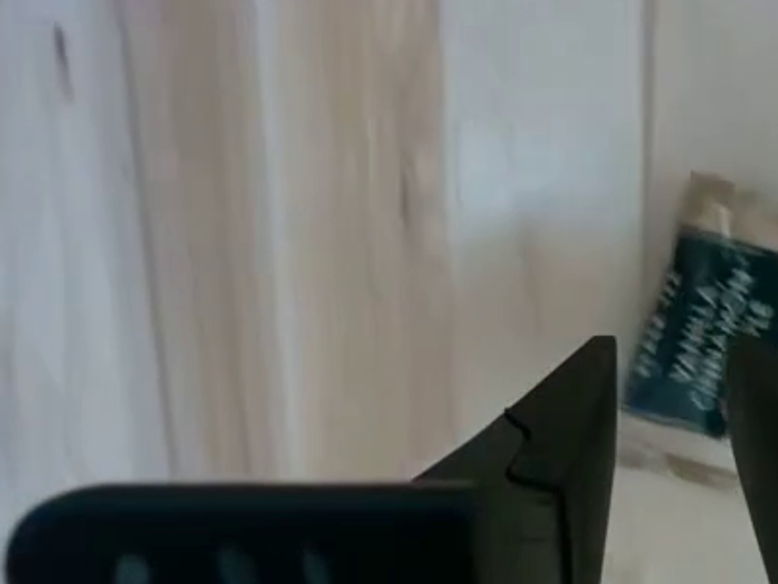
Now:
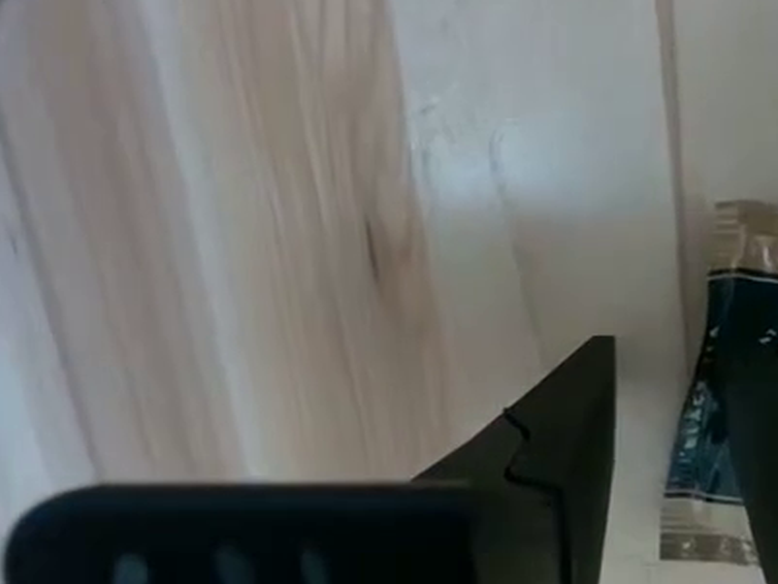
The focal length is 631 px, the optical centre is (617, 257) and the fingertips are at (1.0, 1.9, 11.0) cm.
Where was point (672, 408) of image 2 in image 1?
[632, 336]
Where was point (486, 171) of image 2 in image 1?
[501, 154]
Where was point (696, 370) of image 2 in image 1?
[656, 308]
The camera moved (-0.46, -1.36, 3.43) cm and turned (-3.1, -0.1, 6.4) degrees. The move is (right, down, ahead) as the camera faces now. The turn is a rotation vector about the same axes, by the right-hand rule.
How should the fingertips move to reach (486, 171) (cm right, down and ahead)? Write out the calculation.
Same point in image 1: (501, 154)
Lens distortion: small
Without the rotation = (501, 154) rotated by (3.1, 0.1, -6.4) degrees = (488, 132)
Shift in y = 132 - 171 = -39 px
Pixels from centre = 132 - 257 = -125 px
Depth = (focal length · move down - pixels from centre · move ahead) / shift = (631 · (-1.36) - (-125) · 3.43) / (-39) = (-858.16 - (-428.75)) / (-39) = -429.41 / (-39) = 11.0 cm
Right of the camera = (x - centre x) · depth / focal length = (486 - 617) · 11.0 / 631 = -2.3 cm
Down from the camera = (y - centre y) · depth / focal length = (171 - 257) · 11.0 / 631 = -1.5 cm
Offset = (right, down, depth) - fingertips = (-2.3, -1.5, 11.0) - (1.0, 1.9, 11.0) = (-3.3, -3.4, 0.0) cm
Would the fingertips close on that exact spot? no
